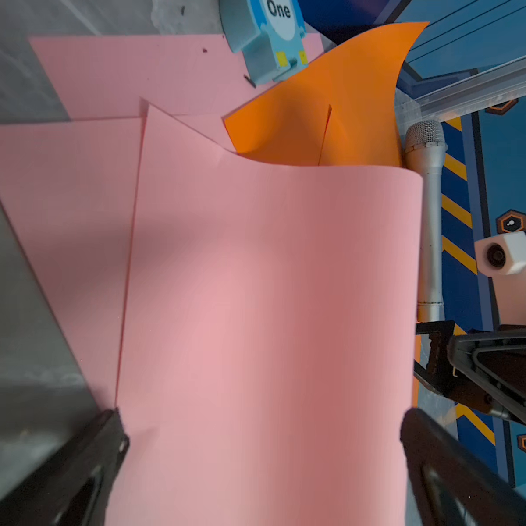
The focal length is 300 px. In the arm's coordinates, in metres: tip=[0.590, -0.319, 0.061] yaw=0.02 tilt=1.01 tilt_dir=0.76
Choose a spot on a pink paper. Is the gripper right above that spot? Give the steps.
Pink paper: pixel (265, 388)
Where the gripper would land: (191, 400)
Error right in the picture ≈ 0.041 m
Error up in the picture ≈ -0.004 m
Picture right, in the arm's axes = (cos(yaw), sin(yaw)) = (cos(0.02), sin(0.02)) = (1.000, 0.020)
Picture up, in the arm's axes = (-sin(yaw), cos(yaw)) = (-0.020, 1.000)
Move = error right * picture right + error up * picture up = 0.041 * (1.000, 0.020) + (-0.004) * (-0.020, 1.000) = (0.041, -0.003) m
Target = tip + move = (0.590, -0.319) + (0.041, -0.003) = (0.631, -0.322) m
Distance to move = sqrt(0.041^2 + (-0.003)^2) = 0.041 m
Lined up (within 0.02 m)? 0.041 >= 0.02, so no
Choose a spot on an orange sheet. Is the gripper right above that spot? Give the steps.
Orange sheet: pixel (282, 130)
Where the gripper would land: (191, 400)
Error right in the picture ≈ 0.058 m
Error up in the picture ≈ 0.133 m
Picture right, in the arm's axes = (cos(yaw), sin(yaw)) = (cos(0.02), sin(0.02)) = (1.000, 0.020)
Picture up, in the arm's axes = (-sin(yaw), cos(yaw)) = (-0.020, 1.000)
Move = error right * picture right + error up * picture up = 0.058 * (1.000, 0.020) + 0.133 * (-0.020, 1.000) = (0.055, 0.134) m
Target = tip + move = (0.590, -0.319) + (0.055, 0.134) = (0.645, -0.185) m
Distance to move = sqrt(0.055^2 + 0.134^2) = 0.145 m
Lined up (within 0.02 m)? 0.145 >= 0.02, so no
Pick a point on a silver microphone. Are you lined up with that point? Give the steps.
Silver microphone: pixel (426, 147)
Where the gripper would land: (191, 400)
Error right in the picture ≈ 0.303 m
Error up in the picture ≈ 0.208 m
Picture right, in the arm's axes = (cos(yaw), sin(yaw)) = (cos(0.02), sin(0.02)) = (1.000, 0.020)
Picture up, in the arm's axes = (-sin(yaw), cos(yaw)) = (-0.020, 1.000)
Move = error right * picture right + error up * picture up = 0.303 * (1.000, 0.020) + 0.208 * (-0.020, 1.000) = (0.299, 0.214) m
Target = tip + move = (0.590, -0.319) + (0.299, 0.214) = (0.889, -0.105) m
Distance to move = sqrt(0.299^2 + 0.214^2) = 0.368 m
Lined up (within 0.02 m)? 0.368 >= 0.02, so no
